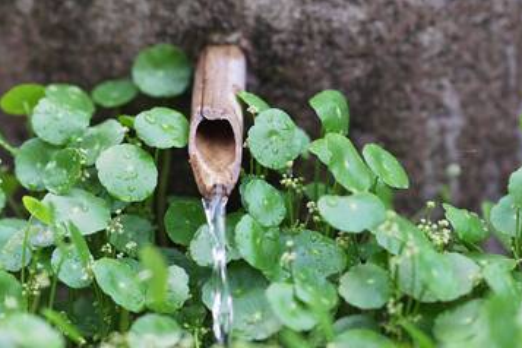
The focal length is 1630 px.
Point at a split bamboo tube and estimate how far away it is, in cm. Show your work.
Location: (217, 120)
Opposite edges: (212, 196), (221, 46)
Apparent size = √((221 - 212)² + (196 - 46)²) = 150 px
True size ≈ 9.7 cm
Depth = focal length · true size / apparent size = 1630 · 9.7 / 150 = 105.4 cm
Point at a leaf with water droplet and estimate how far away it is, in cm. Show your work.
Location: (79, 209)
Opposite edges: (44, 198), (108, 220)
Apparent size = √((108 - 44)² + (220 - 198)²) = 68 px
True size ≈ 4.1 cm
Depth = focal length · true size / apparent size = 1630 · 4.1 / 68 = 98.3 cm
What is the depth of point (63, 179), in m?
1.03
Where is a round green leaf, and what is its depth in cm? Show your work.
Location: (246, 303)
Opposite edges: (230, 265), (265, 338)
Apparent size = √((265 - 230)² + (338 - 265)²) = 81 px
True size ≈ 4.8 cm
Depth = focal length · true size / apparent size = 1630 · 4.8 / 81 = 96.6 cm
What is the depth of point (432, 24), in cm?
118.7
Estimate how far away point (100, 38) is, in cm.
121.3
